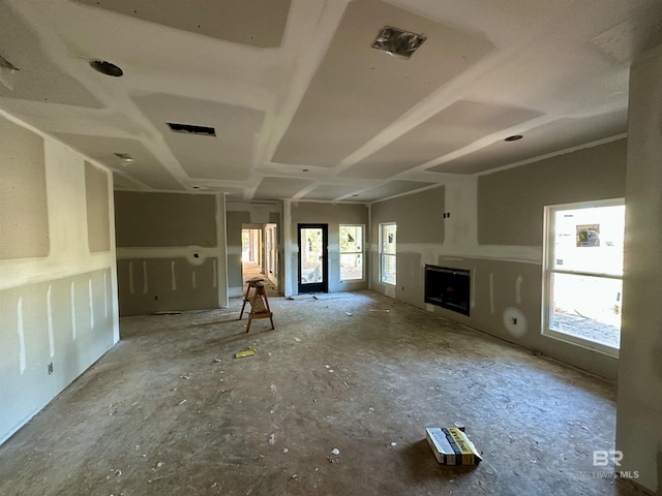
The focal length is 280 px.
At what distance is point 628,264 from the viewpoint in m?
1.65

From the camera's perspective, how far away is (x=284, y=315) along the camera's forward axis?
5.38 m

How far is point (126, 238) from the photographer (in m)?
5.48

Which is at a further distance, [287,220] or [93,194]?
[287,220]

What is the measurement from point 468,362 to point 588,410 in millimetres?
1112

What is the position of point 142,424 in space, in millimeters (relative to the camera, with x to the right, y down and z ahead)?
(-1522, 1422, 2236)

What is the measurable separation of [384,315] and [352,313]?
0.63m

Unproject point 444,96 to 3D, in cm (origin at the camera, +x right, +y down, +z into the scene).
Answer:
(79, -105, 193)

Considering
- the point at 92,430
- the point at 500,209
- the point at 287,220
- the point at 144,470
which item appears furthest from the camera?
the point at 287,220

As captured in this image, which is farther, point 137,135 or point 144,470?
point 137,135

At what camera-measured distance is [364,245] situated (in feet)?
26.2

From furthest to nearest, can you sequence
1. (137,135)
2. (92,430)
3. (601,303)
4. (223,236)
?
1. (223,236)
2. (601,303)
3. (137,135)
4. (92,430)

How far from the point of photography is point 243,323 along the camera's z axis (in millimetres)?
4887

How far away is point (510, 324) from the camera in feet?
13.0

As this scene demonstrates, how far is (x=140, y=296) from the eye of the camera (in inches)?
220

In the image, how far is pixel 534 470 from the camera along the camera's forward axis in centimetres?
177

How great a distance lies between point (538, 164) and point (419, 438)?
3504mm

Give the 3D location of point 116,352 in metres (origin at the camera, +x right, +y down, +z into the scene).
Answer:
(-2.87, 1.40, 3.71)

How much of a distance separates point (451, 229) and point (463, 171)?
47.5 inches

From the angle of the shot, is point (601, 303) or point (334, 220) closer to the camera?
point (601, 303)

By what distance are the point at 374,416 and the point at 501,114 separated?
105 inches

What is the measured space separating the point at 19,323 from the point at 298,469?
2.44 m

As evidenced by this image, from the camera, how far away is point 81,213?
315cm
